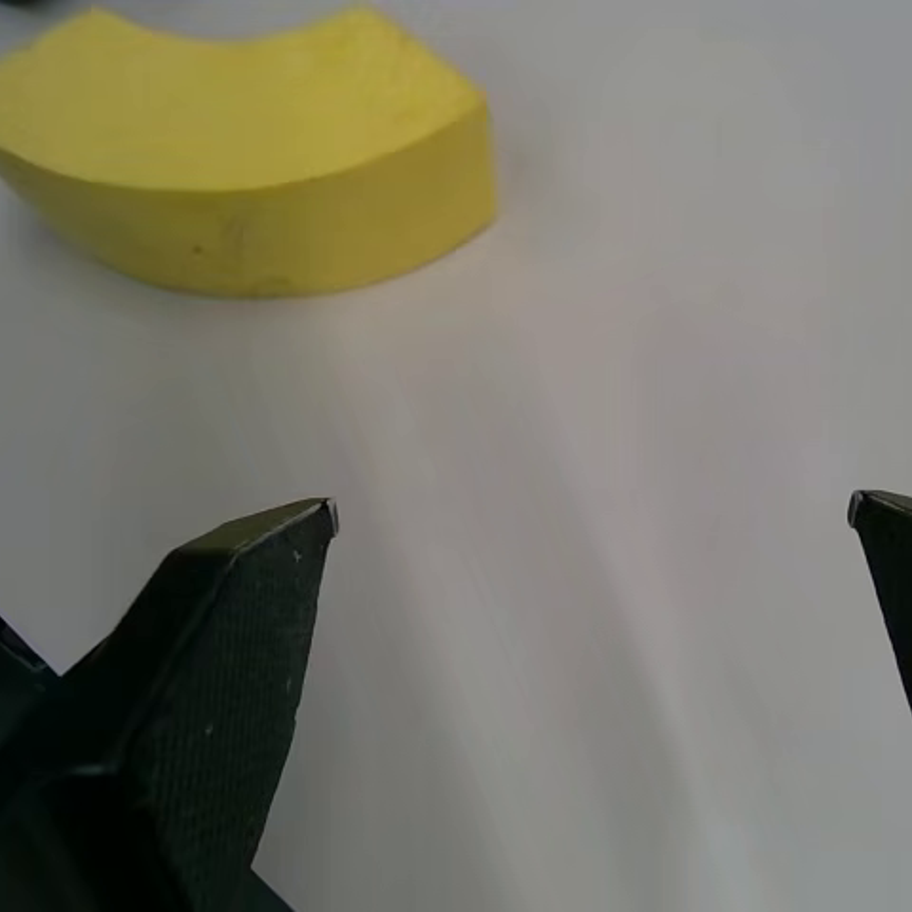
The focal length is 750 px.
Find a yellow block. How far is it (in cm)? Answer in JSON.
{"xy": [236, 171], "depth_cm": 17.0}
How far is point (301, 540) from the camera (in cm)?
8.9
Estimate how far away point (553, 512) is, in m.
0.175
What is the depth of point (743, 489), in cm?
18.0
